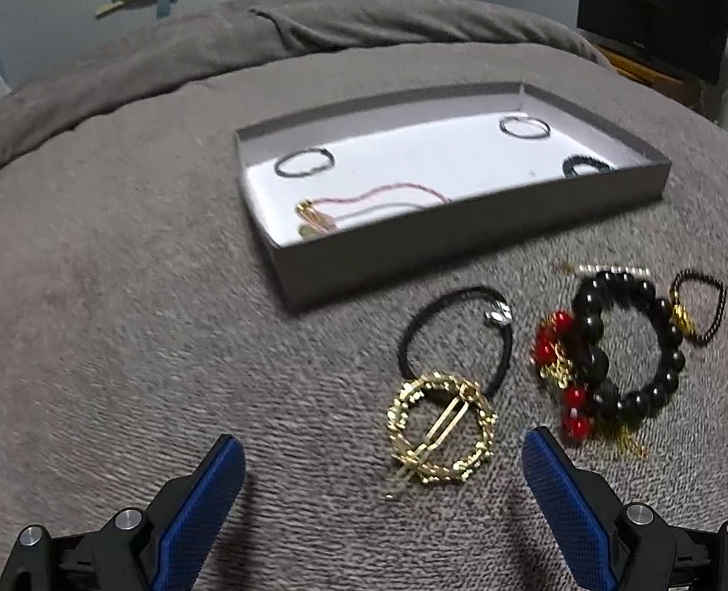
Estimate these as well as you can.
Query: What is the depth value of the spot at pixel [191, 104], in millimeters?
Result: 516 mm
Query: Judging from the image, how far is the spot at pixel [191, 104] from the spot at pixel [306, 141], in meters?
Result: 0.344 m
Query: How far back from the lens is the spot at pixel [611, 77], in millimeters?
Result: 562 mm
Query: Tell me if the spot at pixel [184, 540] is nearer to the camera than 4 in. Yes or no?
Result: Yes
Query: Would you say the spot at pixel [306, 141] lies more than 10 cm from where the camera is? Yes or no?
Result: Yes
